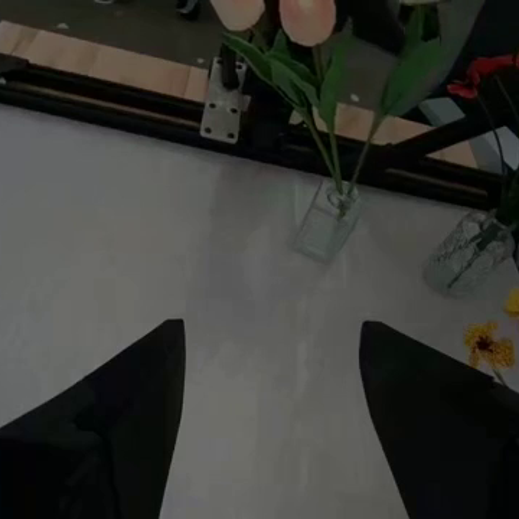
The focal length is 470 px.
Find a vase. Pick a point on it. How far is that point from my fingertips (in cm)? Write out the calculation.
Where the fingertips would meet: at (278, 345), depth: about 11.0 cm
Vase: at (470, 253), depth: about 52.0 cm
Forward = object depth - fingertip depth = 52.0 - 11.0 = 41.0 cm
Right of the fingertips: about 25.4 cm
Down from the fingertips: about -3.1 cm
Distance = sqrt(forward^2 + right^2 + down^2) = sqrt(41.0^2 + 25.4^2 + (-3.1)^2) = 48.3 cm
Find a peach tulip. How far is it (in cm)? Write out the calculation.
Pixel: (307, 22)
Opposite edges: (281, 23), (333, 23)
Size in pixels = 333 - 281 = 52 px
Physical size: about 3.2 cm
Depth = focal length * physical size / size in pixels = 470 * 3.2 / 52 = 28.9 cm
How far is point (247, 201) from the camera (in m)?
0.58
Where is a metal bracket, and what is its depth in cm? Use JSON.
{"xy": [221, 123], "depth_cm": 62.2}
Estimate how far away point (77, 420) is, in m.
0.06
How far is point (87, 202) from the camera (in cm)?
52.8
